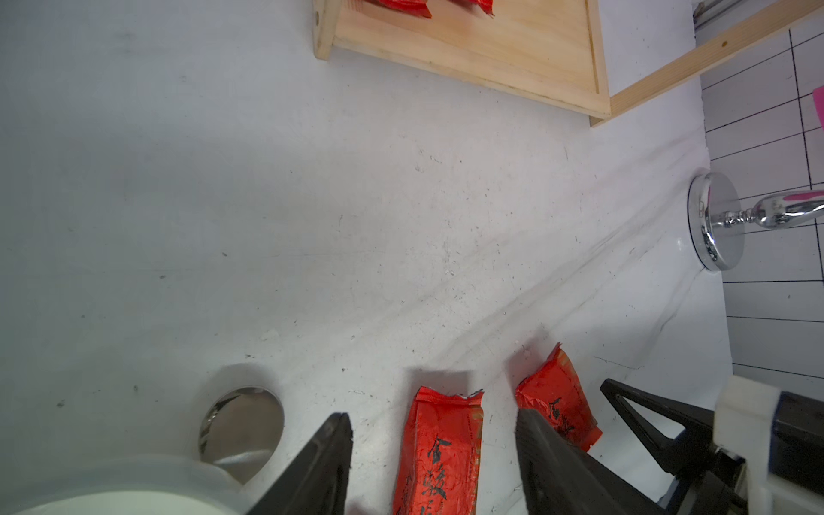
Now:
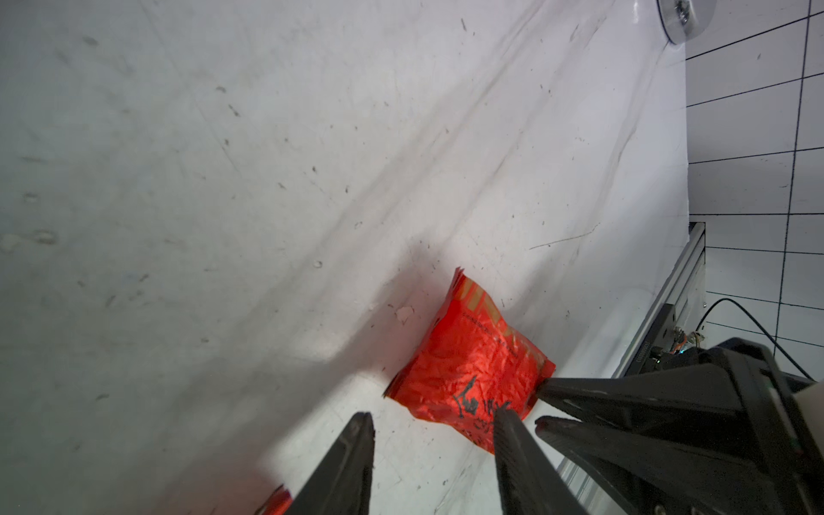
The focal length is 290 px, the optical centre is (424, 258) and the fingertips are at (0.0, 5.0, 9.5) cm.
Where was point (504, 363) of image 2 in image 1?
[575, 400]
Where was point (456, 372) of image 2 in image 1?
[550, 388]
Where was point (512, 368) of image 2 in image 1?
[579, 406]
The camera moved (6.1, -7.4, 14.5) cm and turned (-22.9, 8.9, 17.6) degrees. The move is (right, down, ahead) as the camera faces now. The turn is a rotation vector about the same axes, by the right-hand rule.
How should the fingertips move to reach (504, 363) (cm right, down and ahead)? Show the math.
Same point in image 1: (575, 400)
Lens distortion: small
Corrected for the turn = (575, 400) rotated by (22.9, -8.9, -17.6) degrees = (527, 233)
Shift in y = 233 - 363 = -130 px
Pixels from centre = 233 - 258 = -25 px
Depth = (focal length * move down - pixels from centre * move ahead) / shift = (290 * (-7.4) - (-25) * 14.5) / (-130) = (-2146 - (-362.5)) / (-130) = -1783.5 / (-130) = 13.7 cm
Right of the camera: about 3.8 cm
Down from the camera: about 4.7 cm
Offset = (right, down, depth) - fingertips = (3.8, 4.7, 13.7) - (0.0, 5.0, 9.5) = (3.8, -0.3, 4.2) cm
Between the fingers? no
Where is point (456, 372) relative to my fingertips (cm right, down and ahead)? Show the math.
Same point in image 1: (550, 388)
Lens distortion: small
Corrected for the turn = (550, 388) rotated by (22.9, -8.9, -17.6) degrees = (506, 231)
Shift in y = 231 - 372 = -141 px
Pixels from centre = 231 - 258 = -27 px
Depth = (focal length * move down - pixels from centre * move ahead) / shift = (290 * (-7.4) - (-27) * 14.5) / (-141) = (-2146 - (-391.5)) / (-141) = -1754.5 / (-141) = 12.4 cm
Right of the camera: about 1.4 cm
Down from the camera: about 4.6 cm
Offset = (right, down, depth) - fingertips = (1.4, 4.6, 12.4) - (0.0, 5.0, 9.5) = (1.4, -0.4, 2.9) cm
Between the fingers? no
